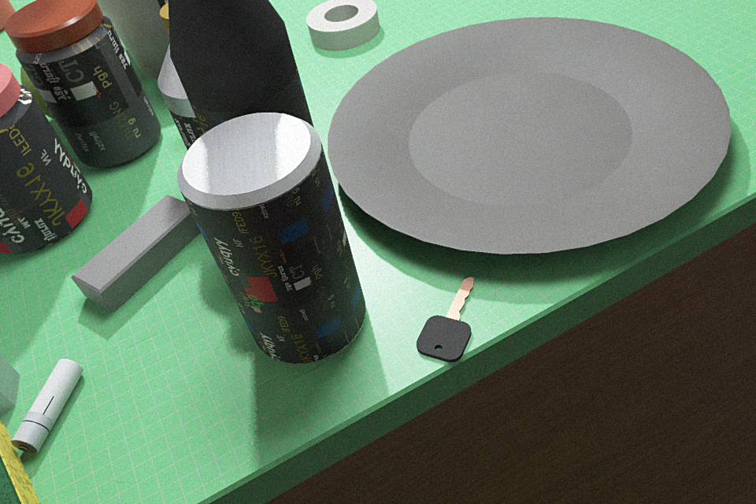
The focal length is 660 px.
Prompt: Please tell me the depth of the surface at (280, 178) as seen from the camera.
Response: Roughly 27.3 cm.

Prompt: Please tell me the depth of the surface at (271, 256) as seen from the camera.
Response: Roughly 29.2 cm.

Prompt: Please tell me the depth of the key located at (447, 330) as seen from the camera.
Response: Roughly 35.3 cm.

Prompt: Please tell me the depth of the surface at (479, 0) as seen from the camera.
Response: Roughly 60.9 cm.

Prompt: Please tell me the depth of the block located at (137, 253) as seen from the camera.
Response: Roughly 40.9 cm.

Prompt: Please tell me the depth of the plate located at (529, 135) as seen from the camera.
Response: Roughly 45.5 cm.

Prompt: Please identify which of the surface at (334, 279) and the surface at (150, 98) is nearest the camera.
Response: The surface at (334, 279).

